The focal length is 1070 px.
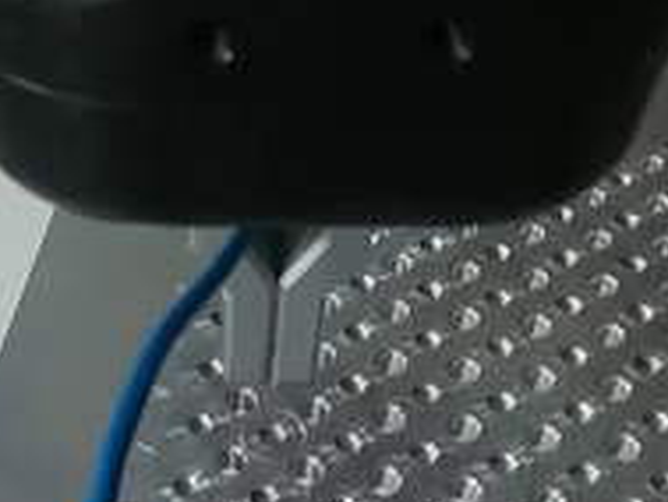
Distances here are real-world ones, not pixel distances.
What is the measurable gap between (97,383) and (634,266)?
16.8 cm

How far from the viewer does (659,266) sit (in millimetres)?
343

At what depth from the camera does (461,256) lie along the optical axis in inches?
13.42

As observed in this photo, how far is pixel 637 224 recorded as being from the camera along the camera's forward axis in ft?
1.167

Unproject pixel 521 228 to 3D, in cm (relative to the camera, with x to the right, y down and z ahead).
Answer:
(5.9, -0.7, 35.1)

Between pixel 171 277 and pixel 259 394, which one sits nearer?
pixel 259 394

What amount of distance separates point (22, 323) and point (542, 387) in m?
0.150

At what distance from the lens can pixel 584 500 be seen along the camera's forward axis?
0.279 metres

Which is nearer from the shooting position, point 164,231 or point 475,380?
point 475,380

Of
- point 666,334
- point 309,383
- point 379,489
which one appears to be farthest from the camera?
point 666,334

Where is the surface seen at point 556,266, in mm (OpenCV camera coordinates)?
(67, 5, 340)

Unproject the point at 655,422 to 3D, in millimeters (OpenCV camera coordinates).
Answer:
(86, 47, 302)

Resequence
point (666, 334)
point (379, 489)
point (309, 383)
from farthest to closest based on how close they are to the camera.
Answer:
point (666, 334), point (309, 383), point (379, 489)

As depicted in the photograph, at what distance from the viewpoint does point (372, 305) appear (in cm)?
32.2

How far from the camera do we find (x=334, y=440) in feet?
0.940

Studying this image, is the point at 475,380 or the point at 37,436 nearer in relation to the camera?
the point at 37,436

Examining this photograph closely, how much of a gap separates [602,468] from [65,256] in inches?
6.61

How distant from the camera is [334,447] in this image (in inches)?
11.20

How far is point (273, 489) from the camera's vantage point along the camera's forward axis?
10.77 inches

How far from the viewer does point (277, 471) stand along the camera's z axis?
0.910ft

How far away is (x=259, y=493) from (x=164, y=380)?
0.148 ft

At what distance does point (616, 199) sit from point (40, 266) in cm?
18.6

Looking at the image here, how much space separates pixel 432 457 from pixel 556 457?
3.1cm
